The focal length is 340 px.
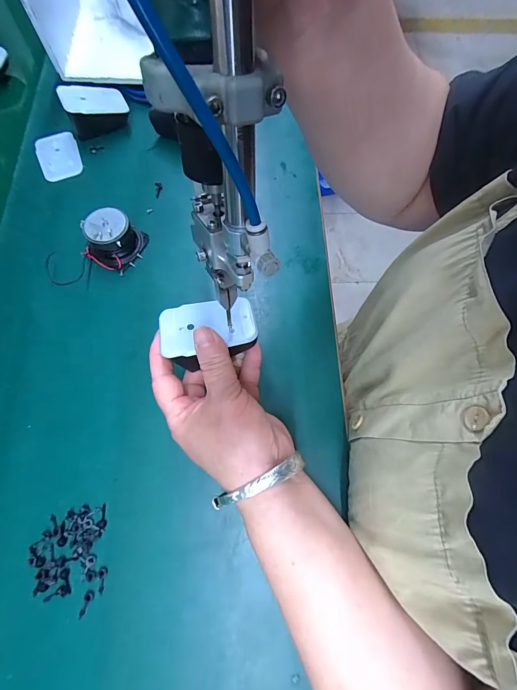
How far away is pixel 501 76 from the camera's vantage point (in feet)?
0.668

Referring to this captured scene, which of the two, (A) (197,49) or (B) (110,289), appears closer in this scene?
(A) (197,49)

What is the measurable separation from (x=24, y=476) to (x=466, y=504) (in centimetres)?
32.0

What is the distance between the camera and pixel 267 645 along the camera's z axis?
0.812 feet

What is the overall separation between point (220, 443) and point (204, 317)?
9.5 centimetres

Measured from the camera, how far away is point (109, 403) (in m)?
0.309

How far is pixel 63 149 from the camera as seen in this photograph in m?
0.402

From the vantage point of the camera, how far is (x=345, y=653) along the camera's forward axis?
0.583 feet

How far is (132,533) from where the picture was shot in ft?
0.894

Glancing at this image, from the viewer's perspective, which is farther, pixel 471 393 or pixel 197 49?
pixel 471 393

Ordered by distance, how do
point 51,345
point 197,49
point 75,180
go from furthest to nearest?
point 75,180 > point 51,345 > point 197,49

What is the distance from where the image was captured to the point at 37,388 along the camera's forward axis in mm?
313

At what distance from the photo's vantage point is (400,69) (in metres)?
0.185

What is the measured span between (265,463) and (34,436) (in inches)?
8.68

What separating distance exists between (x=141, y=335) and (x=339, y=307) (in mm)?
913

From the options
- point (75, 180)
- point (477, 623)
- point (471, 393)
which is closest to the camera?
point (477, 623)

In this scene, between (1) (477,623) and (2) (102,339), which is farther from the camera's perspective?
(2) (102,339)

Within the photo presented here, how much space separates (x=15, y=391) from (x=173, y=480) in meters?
0.167

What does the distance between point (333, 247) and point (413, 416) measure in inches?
41.56

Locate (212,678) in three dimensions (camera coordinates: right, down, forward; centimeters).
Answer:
(-3.3, 23.7, 24.3)

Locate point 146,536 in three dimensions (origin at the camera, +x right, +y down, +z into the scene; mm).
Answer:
(-90, 153, 272)

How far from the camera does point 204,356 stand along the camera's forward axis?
227 mm

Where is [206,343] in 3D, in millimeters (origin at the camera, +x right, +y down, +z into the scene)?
(-35, -1, 226)
